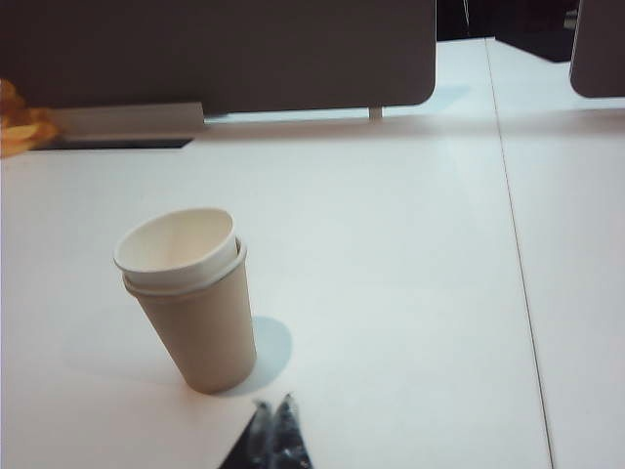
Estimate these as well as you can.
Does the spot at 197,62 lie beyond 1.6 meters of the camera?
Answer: no
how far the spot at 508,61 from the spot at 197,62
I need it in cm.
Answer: 70 centimeters
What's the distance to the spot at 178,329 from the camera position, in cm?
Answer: 27 centimeters
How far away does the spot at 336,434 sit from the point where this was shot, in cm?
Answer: 27 centimeters
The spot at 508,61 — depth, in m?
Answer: 1.04 meters
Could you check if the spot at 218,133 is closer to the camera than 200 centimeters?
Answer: yes
